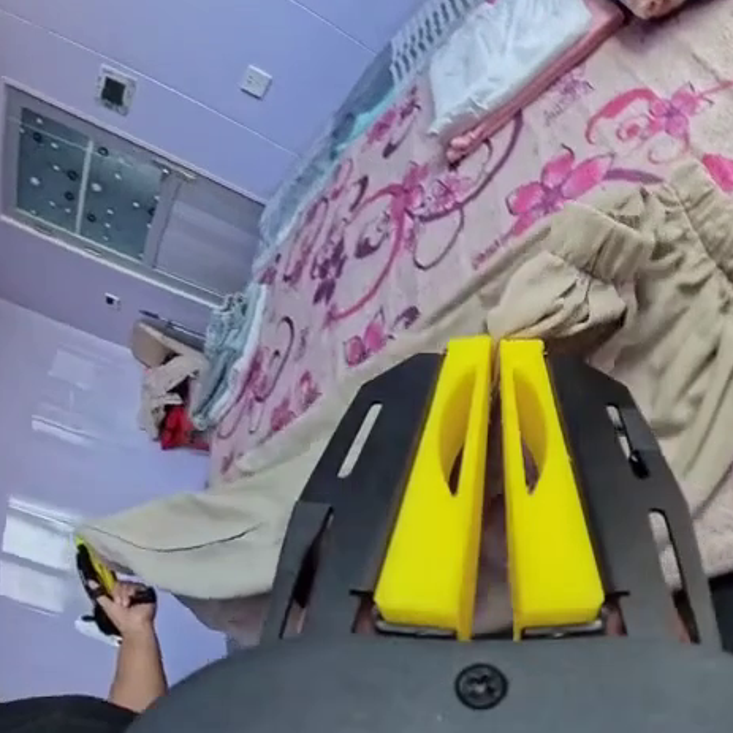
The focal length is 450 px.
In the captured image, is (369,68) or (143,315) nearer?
(369,68)

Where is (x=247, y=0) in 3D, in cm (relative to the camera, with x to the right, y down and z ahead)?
(-46.9, -114.9, 117.1)

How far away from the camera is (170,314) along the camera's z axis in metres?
2.553

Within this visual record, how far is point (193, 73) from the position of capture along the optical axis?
140.4 centimetres

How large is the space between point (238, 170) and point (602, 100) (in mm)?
1710

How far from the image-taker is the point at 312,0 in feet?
3.824

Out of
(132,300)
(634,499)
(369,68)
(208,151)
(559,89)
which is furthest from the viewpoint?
(132,300)

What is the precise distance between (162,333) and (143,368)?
465 mm

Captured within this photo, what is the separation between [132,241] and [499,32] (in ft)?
7.003

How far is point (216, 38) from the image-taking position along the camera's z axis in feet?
4.224

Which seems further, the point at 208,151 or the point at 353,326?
the point at 208,151

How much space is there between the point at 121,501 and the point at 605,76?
2951 millimetres

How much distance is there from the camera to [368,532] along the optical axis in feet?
0.240

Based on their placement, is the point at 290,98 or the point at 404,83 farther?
the point at 290,98

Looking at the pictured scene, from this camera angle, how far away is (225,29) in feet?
4.126

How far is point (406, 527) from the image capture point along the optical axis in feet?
0.238

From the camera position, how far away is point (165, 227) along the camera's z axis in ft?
6.773

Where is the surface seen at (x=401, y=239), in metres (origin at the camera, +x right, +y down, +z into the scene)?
(0.045, -0.180, 0.625)

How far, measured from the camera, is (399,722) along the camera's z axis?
4.3 cm

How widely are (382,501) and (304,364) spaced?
2.484 ft

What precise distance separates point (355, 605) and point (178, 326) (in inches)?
109.56

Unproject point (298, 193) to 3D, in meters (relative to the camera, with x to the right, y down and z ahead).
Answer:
(-0.246, -0.562, 1.443)

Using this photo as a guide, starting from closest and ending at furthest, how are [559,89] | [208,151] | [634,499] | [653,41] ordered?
[634,499] → [653,41] → [559,89] → [208,151]
